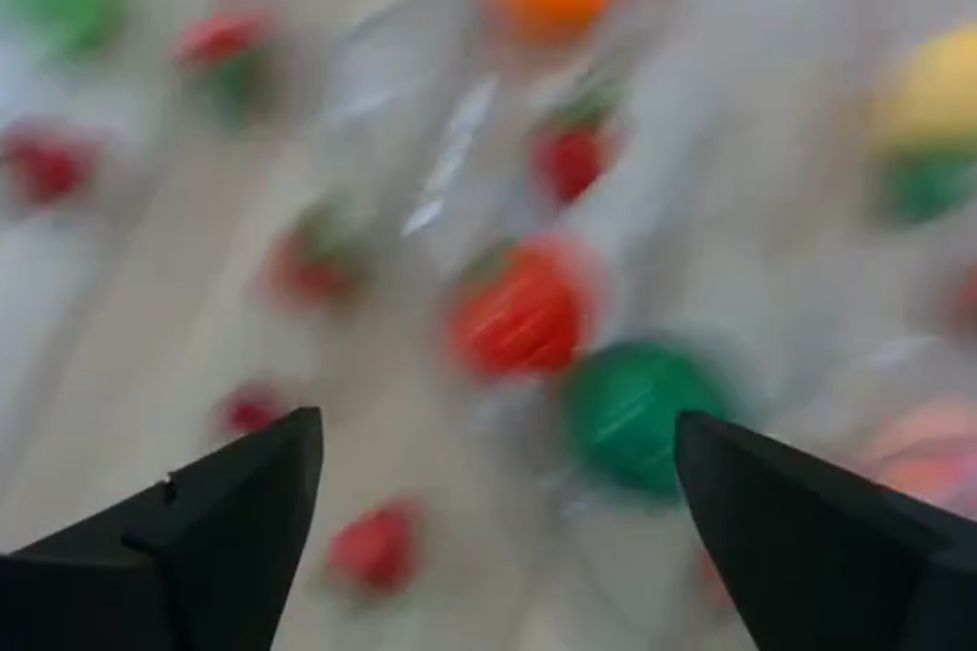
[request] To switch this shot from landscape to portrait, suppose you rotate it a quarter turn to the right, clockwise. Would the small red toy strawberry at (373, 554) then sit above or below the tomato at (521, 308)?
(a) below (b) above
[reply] (b) above
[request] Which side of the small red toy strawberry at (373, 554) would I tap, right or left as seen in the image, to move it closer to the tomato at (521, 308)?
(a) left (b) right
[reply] (a) left
